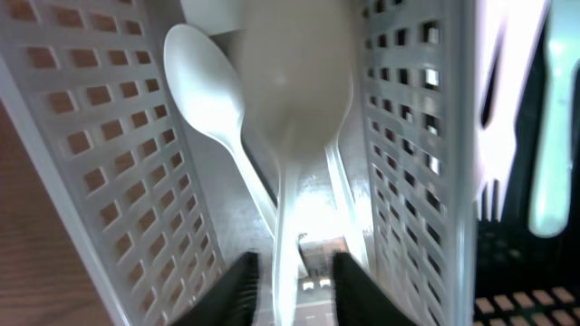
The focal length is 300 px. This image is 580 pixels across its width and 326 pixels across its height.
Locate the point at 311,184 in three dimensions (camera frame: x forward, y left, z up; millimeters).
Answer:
(182, -12, -13)

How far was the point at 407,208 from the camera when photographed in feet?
0.419

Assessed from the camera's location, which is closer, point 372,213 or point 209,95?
point 209,95

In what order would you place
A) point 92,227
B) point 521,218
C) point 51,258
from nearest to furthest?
1. point 92,227
2. point 521,218
3. point 51,258

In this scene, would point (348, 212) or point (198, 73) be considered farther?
point (348, 212)

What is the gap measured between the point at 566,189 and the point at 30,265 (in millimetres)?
349

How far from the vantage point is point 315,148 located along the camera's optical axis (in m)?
0.174

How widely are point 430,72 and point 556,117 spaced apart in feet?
0.398

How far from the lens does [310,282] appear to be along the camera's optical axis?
207 millimetres

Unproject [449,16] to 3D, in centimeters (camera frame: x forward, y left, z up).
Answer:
(7.5, -4.0, 3.8)

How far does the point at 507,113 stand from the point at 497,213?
0.206ft

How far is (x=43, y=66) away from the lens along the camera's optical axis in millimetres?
89

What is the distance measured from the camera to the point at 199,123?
0.167 metres

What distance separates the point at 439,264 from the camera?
0.104 m

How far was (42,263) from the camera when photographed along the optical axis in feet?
0.662

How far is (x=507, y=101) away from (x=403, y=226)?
9.0cm

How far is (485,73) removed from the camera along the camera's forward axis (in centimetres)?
14.9

